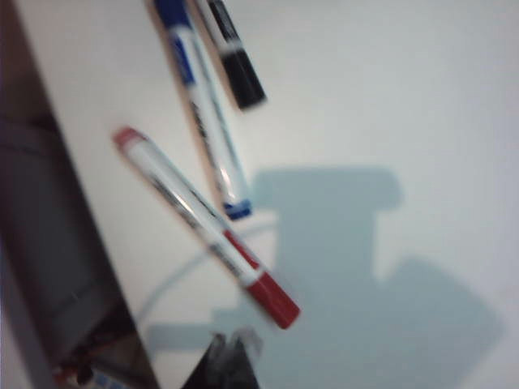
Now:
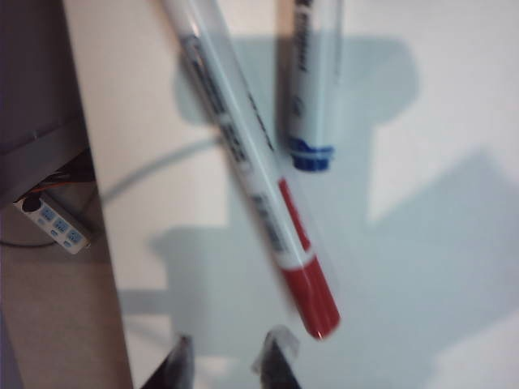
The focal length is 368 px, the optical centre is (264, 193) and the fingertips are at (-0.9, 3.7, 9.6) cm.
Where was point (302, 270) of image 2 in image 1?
[259, 282]
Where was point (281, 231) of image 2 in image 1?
[235, 261]
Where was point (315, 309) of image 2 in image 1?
[276, 306]
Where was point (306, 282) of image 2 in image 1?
[263, 289]
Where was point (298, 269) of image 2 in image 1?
[256, 282]
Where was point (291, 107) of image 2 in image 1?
[215, 187]
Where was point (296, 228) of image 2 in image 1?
[244, 257]
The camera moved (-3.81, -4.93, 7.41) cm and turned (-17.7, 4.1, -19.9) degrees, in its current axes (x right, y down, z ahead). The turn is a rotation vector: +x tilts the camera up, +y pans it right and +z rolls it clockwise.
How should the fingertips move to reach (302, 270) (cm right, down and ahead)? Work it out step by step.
Match in image 1: (259, 282)
Lens distortion: small
Corrected for the turn = (259, 282) rotated by (17.7, -4.1, 19.9) degrees = (223, 158)
Shift in y = 158 - 270 = -112 px
Pixels from centre = 158 - 193 = -35 px
Depth = (focal length × move down - pixels from centre × move ahead) / shift = (368 × (-4.93) - (-35) × 7.41) / (-112) = (-1814.24 - (-259.35)) / (-112) = -1554.89 / (-112) = 13.9 cm
Right of the camera = (x - centre x) × depth / focal length = (302 - 264) × 13.9 / 368 = 1.4 cm
Down from the camera = (y - centre y) × depth / focal length = (270 - 193) × 13.9 / 368 = 2.9 cm
From the fingertips = (right, down, depth) - fingertips = (1.4, 2.9, 13.9) - (-0.9, 3.7, 9.6) = (2.3, -0.8, 4.3) cm
Between the fingers? no
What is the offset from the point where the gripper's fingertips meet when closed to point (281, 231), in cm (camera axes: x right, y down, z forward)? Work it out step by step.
Match in image 1: (235, 261)
Lens distortion: small
Corrected for the turn = (235, 261) rotated by (17.7, -4.1, 19.9) degrees = (207, 130)
Shift in y = 130 - 231 = -101 px
Pixels from centre = 130 - 193 = -63 px
Depth = (focal length × move down - pixels from centre × move ahead) / shift = (368 × (-4.93) - (-63) × 7.41) / (-101) = (-1814.24 - (-466.83)) / (-101) = -1347.41 / (-101) = 13.3 cm
Right of the camera = (x - centre x) × depth / focal length = (281 - 264) × 13.3 / 368 = 0.6 cm
Down from the camera = (y - centre y) × depth / focal length = (231 - 193) × 13.3 / 368 = 1.4 cm
From the fingertips = (right, down, depth) - fingertips = (0.6, 1.4, 13.3) - (-0.9, 3.7, 9.6) = (1.5, -2.3, 3.7) cm
Between the fingers? no
